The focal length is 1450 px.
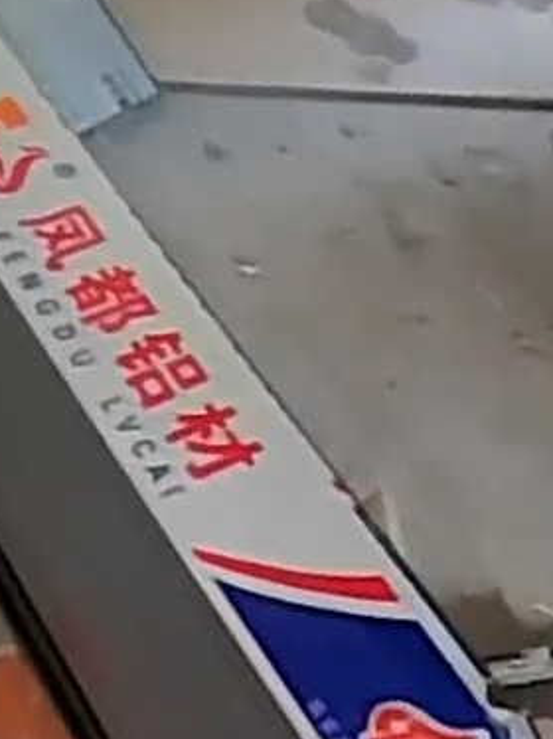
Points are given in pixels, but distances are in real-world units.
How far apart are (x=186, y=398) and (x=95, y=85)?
0.639ft

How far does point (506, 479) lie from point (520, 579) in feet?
0.106

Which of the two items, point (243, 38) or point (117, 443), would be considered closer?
point (117, 443)

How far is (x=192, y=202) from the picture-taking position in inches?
19.12

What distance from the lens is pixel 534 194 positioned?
20.35 inches

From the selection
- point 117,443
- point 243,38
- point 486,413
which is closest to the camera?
point 117,443

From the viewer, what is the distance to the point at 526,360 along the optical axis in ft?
1.572

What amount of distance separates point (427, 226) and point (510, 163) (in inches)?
1.72

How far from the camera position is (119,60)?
0.494 metres

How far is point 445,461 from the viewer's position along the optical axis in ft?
1.512

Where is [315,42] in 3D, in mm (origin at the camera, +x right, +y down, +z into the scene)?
(15, -120, 527)

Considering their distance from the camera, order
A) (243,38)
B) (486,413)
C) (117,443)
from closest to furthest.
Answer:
(117,443)
(486,413)
(243,38)

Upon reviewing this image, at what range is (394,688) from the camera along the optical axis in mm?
291

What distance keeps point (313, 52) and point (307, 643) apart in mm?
287

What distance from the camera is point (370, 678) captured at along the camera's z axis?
291mm

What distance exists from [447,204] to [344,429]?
9.8cm

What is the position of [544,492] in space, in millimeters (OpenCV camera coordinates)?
(81, 37, 459)

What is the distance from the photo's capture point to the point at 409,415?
46.6 centimetres

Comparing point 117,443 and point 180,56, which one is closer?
point 117,443

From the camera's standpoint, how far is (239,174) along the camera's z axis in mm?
500

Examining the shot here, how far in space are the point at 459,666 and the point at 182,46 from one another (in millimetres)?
291

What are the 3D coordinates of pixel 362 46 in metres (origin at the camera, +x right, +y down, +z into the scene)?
(0.032, -0.119, 0.531)
